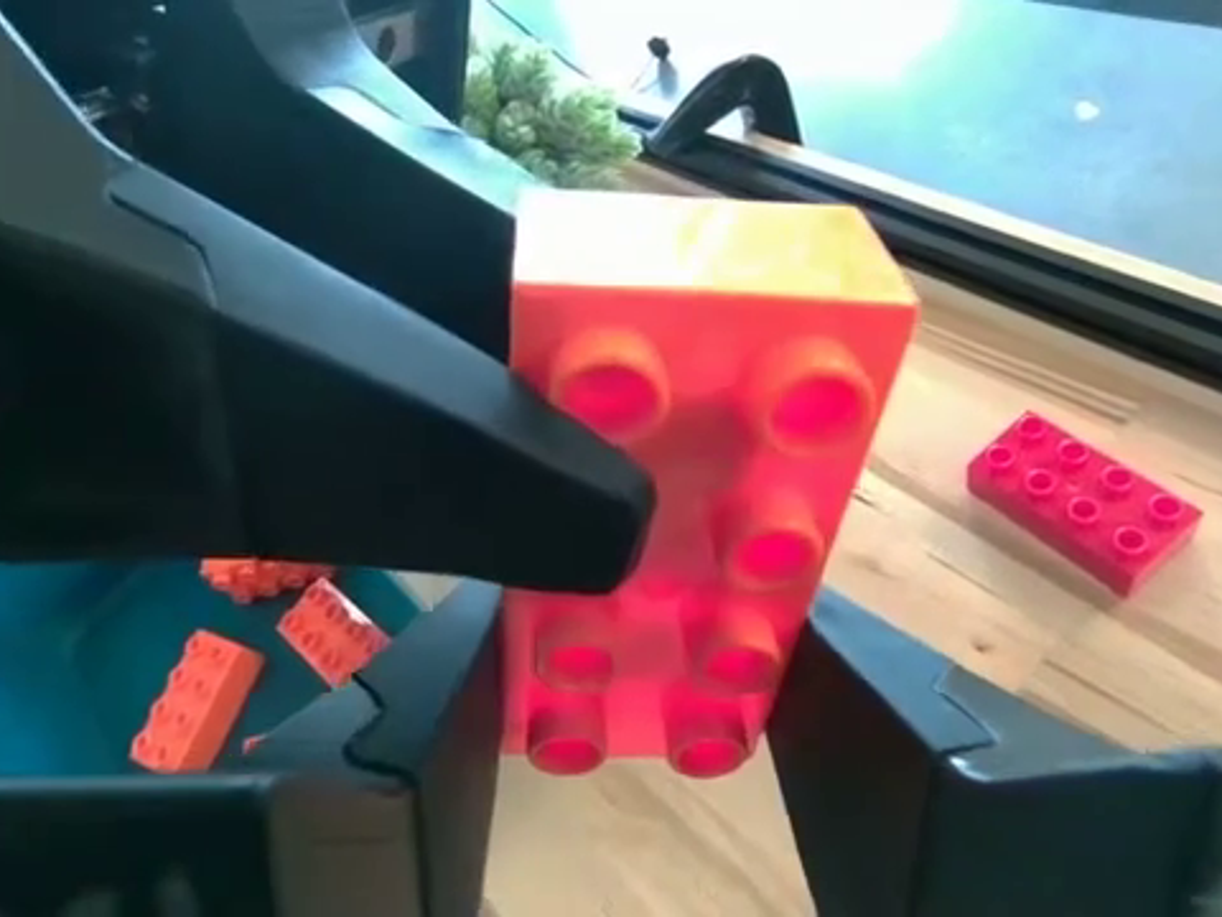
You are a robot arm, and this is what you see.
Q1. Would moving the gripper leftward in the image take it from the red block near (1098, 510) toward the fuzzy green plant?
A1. yes

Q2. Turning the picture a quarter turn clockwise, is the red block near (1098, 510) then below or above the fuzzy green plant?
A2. below

